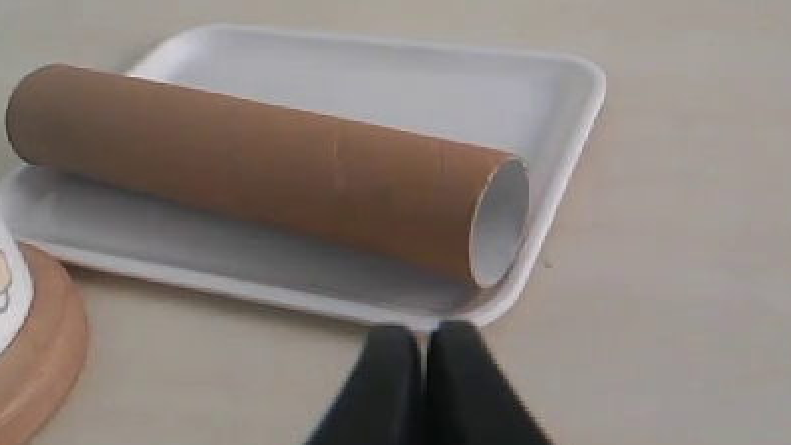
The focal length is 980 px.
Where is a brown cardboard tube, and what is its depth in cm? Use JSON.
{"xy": [436, 203], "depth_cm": 35.5}
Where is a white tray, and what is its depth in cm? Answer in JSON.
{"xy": [533, 104], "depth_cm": 48.9}
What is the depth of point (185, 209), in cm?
45.3
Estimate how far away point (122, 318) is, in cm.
40.6
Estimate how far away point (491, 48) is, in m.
0.521
